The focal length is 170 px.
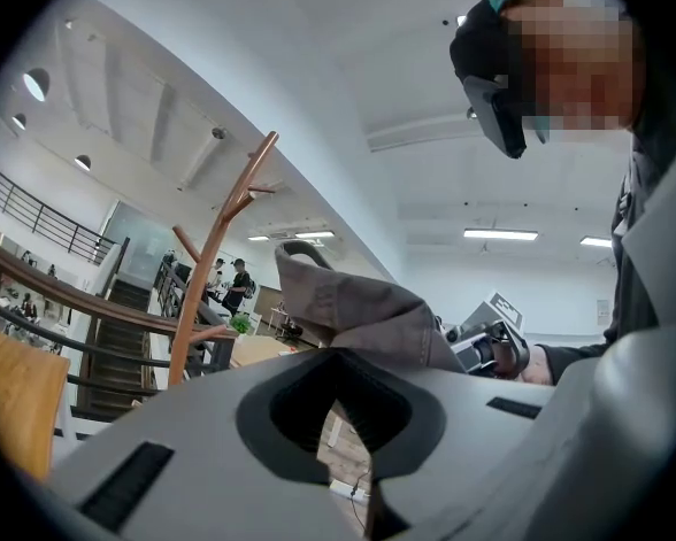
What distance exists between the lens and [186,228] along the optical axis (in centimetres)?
331.6

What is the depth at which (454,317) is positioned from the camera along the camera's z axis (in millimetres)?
3057

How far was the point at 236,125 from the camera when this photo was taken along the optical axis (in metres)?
0.723

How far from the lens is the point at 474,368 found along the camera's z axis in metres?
0.143

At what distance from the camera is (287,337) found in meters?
3.814

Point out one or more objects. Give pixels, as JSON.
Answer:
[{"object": "cable", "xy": [354, 489]}, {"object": "staircase", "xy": [107, 362]}, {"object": "coat rack", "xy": [200, 276]}]
